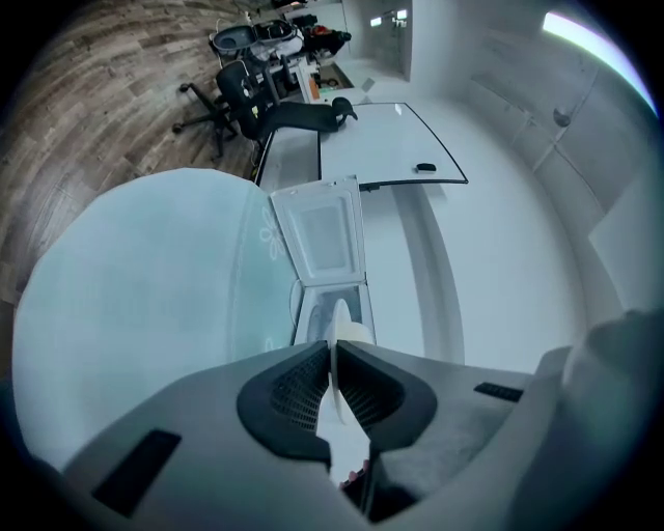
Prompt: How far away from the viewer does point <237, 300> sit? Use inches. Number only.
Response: 10.6

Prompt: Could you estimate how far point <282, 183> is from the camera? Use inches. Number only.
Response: 46.9

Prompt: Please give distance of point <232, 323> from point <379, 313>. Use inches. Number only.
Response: 30.9

